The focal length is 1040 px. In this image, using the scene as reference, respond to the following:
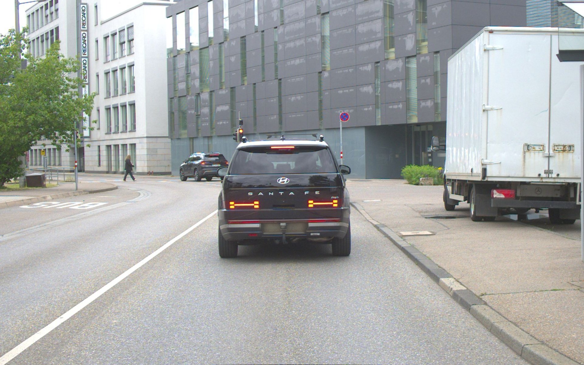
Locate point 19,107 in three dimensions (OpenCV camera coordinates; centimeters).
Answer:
(-1184, -312, 4568)

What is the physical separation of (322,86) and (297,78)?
10.8 feet

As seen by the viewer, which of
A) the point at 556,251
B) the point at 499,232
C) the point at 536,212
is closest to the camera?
the point at 556,251

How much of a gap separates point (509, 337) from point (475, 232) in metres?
9.40

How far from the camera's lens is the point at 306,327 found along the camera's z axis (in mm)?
9220

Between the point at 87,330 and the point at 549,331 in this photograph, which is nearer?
the point at 549,331

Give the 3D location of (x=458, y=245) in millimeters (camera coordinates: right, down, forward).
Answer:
(2527, 1003, 15648)

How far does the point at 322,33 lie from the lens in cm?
5964

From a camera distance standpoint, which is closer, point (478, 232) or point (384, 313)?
point (384, 313)

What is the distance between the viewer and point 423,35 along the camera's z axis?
49.7 m

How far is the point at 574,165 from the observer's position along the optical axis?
58.0ft

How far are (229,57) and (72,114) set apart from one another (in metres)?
30.1

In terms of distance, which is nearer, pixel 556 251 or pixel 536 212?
pixel 556 251

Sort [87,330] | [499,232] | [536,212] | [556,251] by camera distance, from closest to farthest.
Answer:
[87,330] → [556,251] → [499,232] → [536,212]

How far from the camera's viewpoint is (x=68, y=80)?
44614 mm

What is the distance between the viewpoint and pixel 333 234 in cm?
1373

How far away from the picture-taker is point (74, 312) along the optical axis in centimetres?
1023

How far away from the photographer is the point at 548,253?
13903 mm

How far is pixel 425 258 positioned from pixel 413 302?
337 cm

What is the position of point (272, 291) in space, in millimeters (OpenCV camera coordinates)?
(-194, 1236, 11513)

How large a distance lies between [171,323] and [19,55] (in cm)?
3742

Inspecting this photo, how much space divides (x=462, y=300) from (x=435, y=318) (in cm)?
104

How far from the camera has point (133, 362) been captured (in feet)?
25.4
